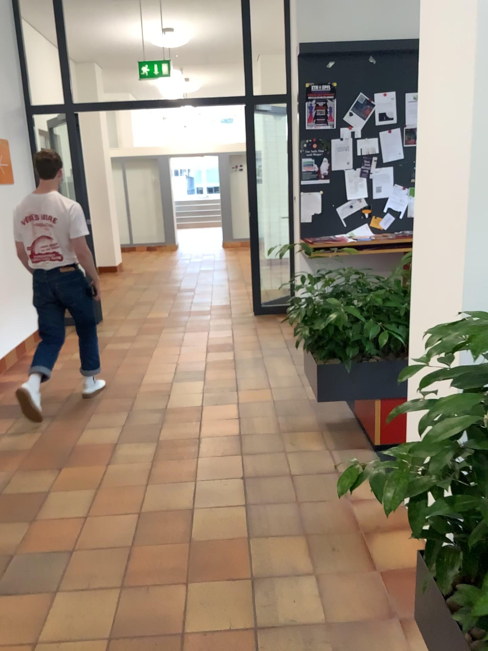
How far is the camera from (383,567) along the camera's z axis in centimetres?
217

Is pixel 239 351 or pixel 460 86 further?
pixel 239 351

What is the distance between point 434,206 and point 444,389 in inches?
26.2

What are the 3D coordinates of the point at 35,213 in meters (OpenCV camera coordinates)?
(-1.35, -0.68, 3.56)

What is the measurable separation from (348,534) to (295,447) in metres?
0.82

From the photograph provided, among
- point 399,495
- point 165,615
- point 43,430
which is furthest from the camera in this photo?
point 43,430

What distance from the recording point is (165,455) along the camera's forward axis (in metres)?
3.11

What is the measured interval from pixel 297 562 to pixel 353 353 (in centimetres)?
109

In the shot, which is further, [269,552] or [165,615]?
[269,552]

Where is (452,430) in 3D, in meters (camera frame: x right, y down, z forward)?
(0.41, 0.22, 1.07)

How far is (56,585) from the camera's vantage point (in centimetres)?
213

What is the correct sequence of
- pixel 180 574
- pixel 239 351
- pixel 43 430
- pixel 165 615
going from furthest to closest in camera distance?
1. pixel 239 351
2. pixel 43 430
3. pixel 180 574
4. pixel 165 615

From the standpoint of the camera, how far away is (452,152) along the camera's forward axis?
178cm

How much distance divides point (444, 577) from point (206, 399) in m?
2.81

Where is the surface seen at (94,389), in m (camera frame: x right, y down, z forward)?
(-1.10, 0.52, 4.05)

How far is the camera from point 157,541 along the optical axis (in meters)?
2.36

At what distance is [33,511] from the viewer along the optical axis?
8.62 ft

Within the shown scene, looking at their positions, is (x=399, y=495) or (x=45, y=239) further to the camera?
(x=45, y=239)

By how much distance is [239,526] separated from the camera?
243cm

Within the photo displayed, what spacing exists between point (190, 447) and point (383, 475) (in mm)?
2139

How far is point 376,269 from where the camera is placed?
3.25m

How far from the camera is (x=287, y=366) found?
451 cm

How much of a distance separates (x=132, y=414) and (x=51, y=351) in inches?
32.4
